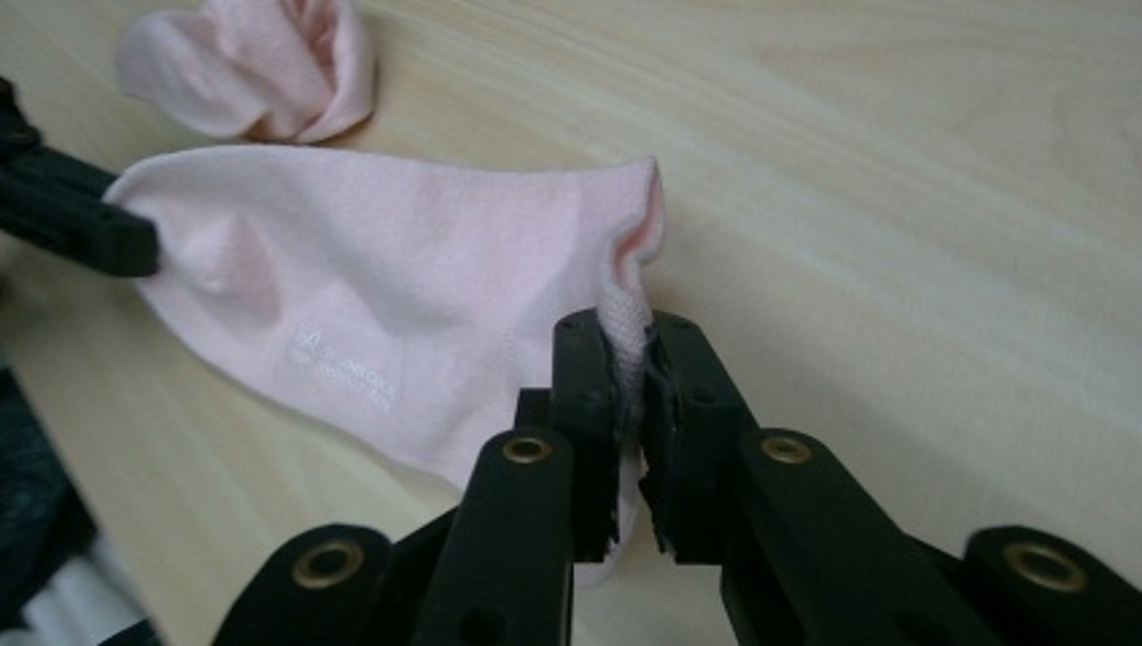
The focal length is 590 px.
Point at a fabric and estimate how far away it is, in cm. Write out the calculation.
Location: (254, 68)
Endpoints: (119, 71), (373, 71)
Apparent size = 373 - 119 = 254 px
True size ≈ 8.6 cm
Distance = focal length * true size / apparent size = 590 * 8.6 / 254 = 20.0 cm
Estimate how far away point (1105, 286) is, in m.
0.127
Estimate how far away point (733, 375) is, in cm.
14.5
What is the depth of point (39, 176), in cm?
17.4
